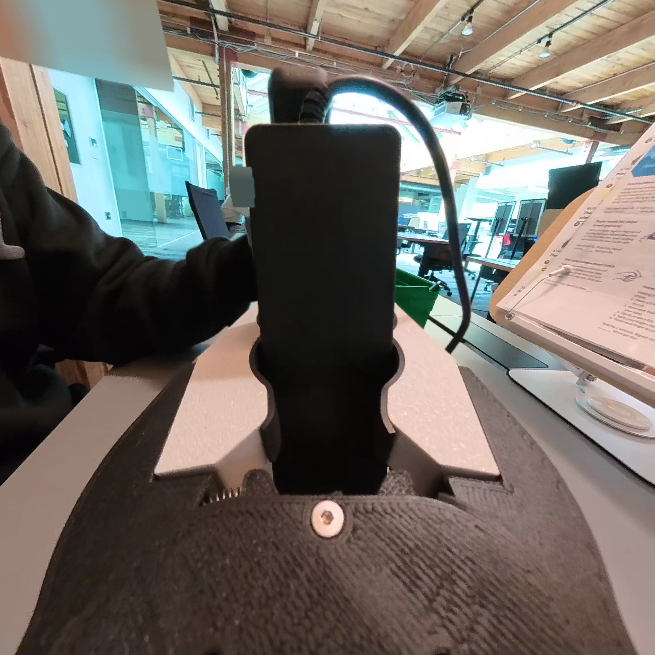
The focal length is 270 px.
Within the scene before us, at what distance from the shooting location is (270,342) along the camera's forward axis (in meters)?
0.09

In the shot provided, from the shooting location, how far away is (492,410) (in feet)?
0.25

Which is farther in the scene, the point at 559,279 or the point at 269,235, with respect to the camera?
the point at 559,279

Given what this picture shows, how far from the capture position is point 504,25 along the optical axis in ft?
12.00

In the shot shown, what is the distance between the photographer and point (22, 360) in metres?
0.31

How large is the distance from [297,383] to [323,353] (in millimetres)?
15

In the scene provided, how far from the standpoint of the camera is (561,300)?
348mm

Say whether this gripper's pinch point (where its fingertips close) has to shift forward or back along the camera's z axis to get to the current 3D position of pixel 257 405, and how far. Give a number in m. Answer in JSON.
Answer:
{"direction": "back", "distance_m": 0.077}

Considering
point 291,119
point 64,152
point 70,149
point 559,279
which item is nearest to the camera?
point 291,119

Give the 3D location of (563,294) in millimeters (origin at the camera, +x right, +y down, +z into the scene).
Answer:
(303, -42, 353)

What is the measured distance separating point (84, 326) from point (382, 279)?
0.38 m

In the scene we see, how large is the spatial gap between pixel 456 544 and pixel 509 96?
285.39 inches

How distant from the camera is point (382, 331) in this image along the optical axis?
0.306 feet

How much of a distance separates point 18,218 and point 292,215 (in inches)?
14.58

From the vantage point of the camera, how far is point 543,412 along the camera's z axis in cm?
36.3

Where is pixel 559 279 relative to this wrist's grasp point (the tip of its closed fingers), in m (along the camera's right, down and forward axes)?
(0.310, -0.049, 0.215)

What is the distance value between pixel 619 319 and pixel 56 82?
549.9cm

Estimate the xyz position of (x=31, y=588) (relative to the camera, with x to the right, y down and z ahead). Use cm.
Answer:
(-16.8, 14.7, 15.5)

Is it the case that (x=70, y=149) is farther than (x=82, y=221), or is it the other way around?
(x=70, y=149)

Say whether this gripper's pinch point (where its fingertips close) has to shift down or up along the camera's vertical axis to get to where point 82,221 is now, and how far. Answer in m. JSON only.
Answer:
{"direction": "up", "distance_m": 0.111}

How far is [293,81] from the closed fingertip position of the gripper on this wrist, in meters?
0.12

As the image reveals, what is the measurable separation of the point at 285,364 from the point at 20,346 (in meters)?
0.37

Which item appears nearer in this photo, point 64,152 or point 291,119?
point 291,119

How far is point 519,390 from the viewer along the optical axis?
16.19 inches

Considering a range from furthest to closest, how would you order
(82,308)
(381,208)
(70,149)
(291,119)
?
(70,149) → (82,308) → (291,119) → (381,208)

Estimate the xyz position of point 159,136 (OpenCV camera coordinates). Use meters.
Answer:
(-3.055, -3.464, 4.996)

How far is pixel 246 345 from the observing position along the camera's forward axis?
98mm
